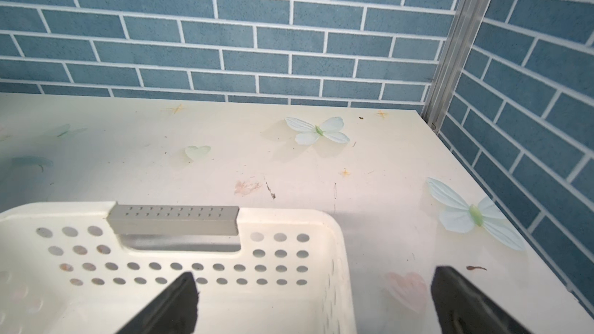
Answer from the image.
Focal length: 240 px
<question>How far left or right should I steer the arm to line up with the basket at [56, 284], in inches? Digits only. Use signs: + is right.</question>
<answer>-7.2</answer>
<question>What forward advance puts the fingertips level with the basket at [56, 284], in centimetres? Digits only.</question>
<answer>4.8</answer>
